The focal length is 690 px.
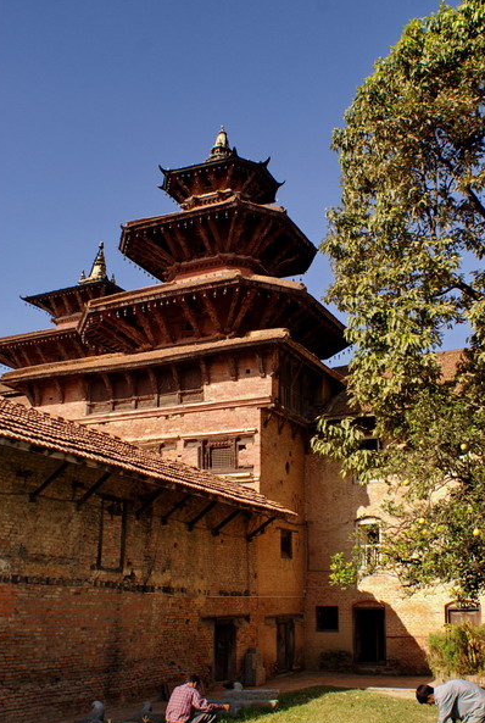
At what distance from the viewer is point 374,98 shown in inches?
660

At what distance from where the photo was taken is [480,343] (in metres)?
14.9

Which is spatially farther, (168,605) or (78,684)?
(168,605)

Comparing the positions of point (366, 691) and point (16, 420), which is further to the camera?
point (366, 691)

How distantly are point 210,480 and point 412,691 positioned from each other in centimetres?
690

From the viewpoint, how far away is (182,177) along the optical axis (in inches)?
1058

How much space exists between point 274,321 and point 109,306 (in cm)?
547

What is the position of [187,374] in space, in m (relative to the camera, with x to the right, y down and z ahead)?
(-1.69, 0.42, 21.13)

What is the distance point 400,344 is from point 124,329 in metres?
11.4

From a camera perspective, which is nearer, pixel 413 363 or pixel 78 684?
pixel 78 684

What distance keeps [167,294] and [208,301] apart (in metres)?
1.41

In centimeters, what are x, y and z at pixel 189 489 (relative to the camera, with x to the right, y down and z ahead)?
(-100, 241, 1294)

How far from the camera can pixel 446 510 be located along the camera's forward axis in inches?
487

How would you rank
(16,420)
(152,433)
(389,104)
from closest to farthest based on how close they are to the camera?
(16,420) < (389,104) < (152,433)

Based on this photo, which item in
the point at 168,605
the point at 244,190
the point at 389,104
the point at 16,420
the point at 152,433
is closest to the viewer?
the point at 16,420

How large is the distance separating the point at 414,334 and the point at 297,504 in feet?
28.0

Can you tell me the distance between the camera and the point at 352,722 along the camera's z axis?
1133 centimetres

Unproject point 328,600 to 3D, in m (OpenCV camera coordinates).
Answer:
(2.62, 7.29, 20.78)

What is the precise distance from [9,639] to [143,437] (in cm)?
1096

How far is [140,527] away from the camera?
13468mm

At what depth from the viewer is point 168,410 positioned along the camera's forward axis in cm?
2079

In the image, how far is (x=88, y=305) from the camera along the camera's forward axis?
23.5 m

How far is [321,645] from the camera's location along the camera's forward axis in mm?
20567
